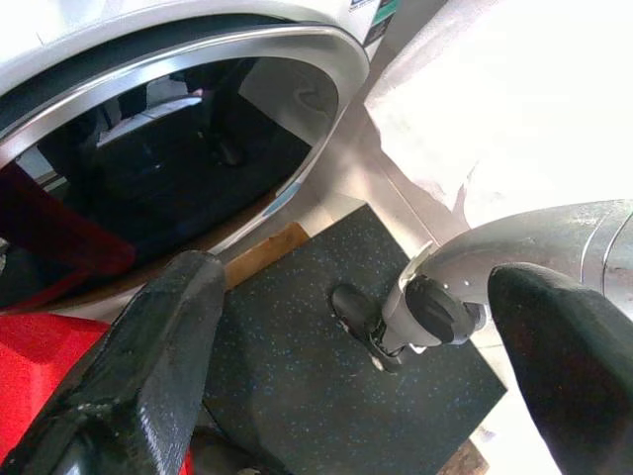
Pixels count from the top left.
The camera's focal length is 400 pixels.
Question: I want to know how far the point at column 511, row 189 is from the camera.
Answer: 42.8 centimeters

Question: Is the point at column 219, row 249 at less than 110 centimeters from the camera? Reply YES or NO.
Answer: YES

Question: I'm trying to figure out if the point at column 361, row 379 or the point at column 448, row 269 is closer to the camera. Which?
Answer: the point at column 448, row 269

Question: What is the true 3D distance from the point at column 289, row 125 to the point at column 219, row 249?
Answer: 29.5 centimeters

Question: The point at column 216, row 432 is it farther from camera than the point at column 457, row 112? Reply YES or NO.
Answer: YES

Question: Depth estimate for the point at column 289, row 125, please.
Answer: 58.0 centimeters

